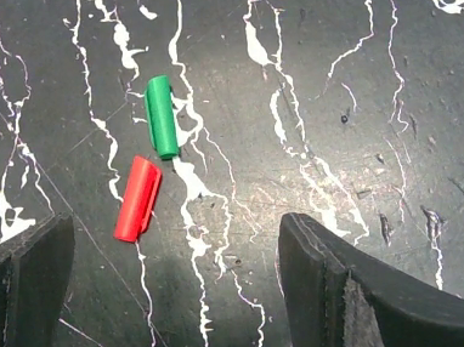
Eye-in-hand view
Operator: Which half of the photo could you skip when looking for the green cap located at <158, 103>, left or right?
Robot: Right
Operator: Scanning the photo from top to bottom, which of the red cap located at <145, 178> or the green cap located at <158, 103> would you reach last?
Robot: The red cap
